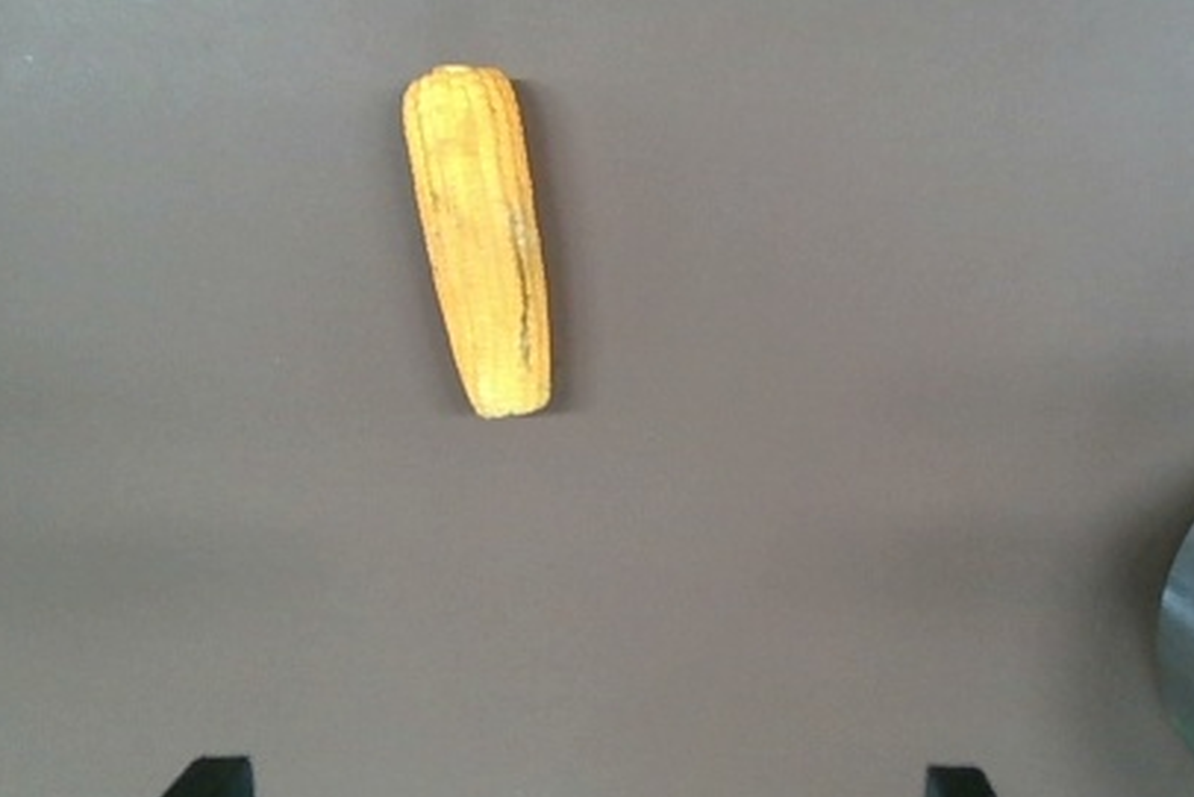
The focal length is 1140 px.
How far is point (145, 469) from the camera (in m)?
0.557
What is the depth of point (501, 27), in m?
0.510
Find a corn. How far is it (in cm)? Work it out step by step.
Position in the image: (469, 154)
Endpoints: (452, 67), (513, 412)
Apparent size = √((513 − 452)² + (412 − 67)²) = 350 px
Real size ≈ 15.1 cm
Distance from the camera = focal length × real size ÷ apparent size = 1140 × 15.1 ÷ 350 = 49.2 cm
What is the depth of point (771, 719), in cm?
58.5
